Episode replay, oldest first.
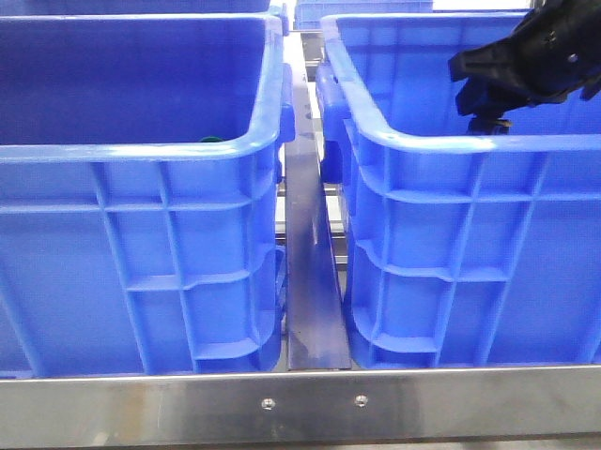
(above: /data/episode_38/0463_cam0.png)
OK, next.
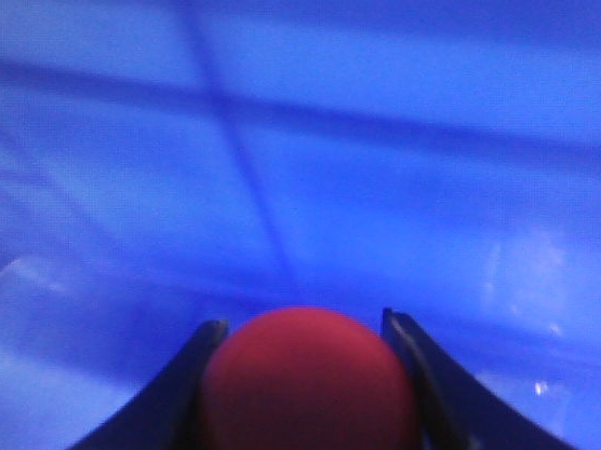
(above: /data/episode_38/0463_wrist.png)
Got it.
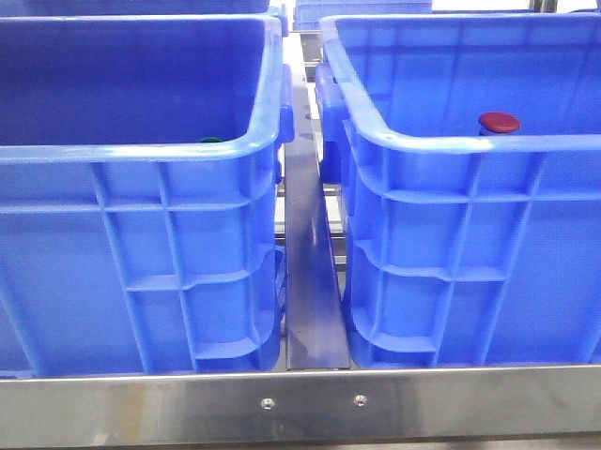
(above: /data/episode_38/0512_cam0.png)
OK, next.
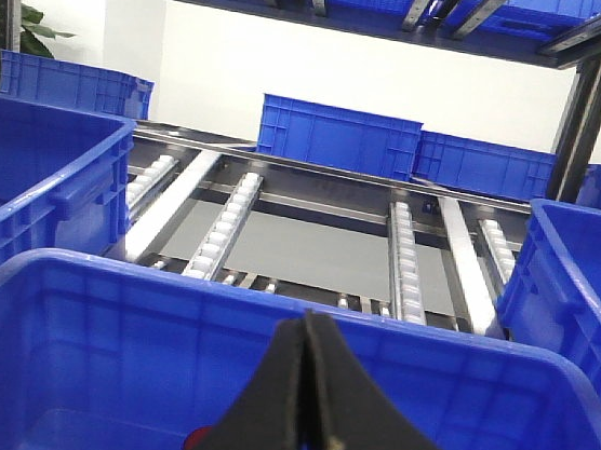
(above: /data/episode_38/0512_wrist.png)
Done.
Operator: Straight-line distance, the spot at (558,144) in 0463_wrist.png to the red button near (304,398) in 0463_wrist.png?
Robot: About 5.8 cm.
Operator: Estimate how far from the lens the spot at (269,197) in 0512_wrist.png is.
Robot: About 107.4 cm.
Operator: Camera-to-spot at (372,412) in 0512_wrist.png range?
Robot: About 7.7 cm.
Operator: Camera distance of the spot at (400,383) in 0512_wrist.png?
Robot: About 42.0 cm.
